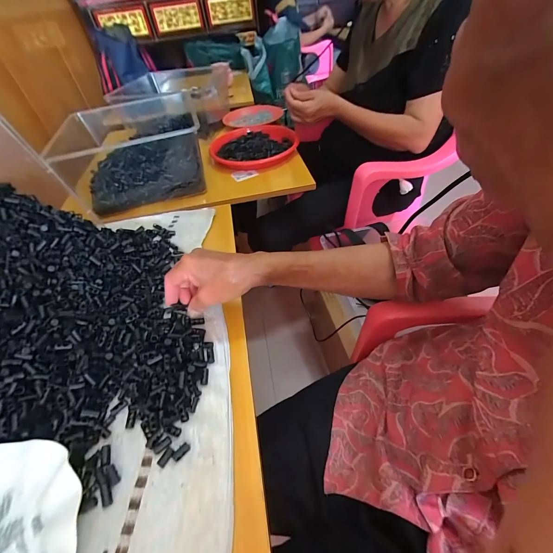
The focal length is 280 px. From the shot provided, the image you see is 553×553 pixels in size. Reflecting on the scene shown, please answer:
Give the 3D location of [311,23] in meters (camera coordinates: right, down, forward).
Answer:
(0.264, -1.905, 2.100)

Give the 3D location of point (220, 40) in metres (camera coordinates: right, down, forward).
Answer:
(-0.350, -1.465, 1.729)

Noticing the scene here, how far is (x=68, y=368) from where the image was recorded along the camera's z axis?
348 mm

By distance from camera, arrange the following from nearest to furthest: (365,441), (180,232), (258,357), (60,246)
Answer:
1. (365,441)
2. (60,246)
3. (180,232)
4. (258,357)

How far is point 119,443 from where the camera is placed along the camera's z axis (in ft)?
0.99

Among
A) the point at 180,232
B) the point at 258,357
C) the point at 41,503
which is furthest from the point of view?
the point at 258,357

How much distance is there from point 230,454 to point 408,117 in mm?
770

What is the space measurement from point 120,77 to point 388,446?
1.39 metres

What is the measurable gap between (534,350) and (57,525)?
1.468 feet

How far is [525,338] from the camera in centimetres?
24.2

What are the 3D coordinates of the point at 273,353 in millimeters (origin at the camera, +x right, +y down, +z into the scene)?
(-8, 257, 926)

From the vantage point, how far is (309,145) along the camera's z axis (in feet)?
3.13

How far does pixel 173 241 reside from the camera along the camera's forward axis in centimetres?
52.2

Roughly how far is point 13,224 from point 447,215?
60.4cm

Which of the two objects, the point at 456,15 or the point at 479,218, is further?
the point at 456,15

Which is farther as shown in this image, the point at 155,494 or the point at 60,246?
the point at 60,246

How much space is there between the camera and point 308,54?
1966 mm

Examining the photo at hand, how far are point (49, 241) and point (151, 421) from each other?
0.32 m

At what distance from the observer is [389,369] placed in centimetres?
37.4

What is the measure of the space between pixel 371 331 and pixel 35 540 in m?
0.43

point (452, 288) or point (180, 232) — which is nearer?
point (452, 288)

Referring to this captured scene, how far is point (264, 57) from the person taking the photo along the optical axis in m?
1.47

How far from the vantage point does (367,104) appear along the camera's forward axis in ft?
2.28
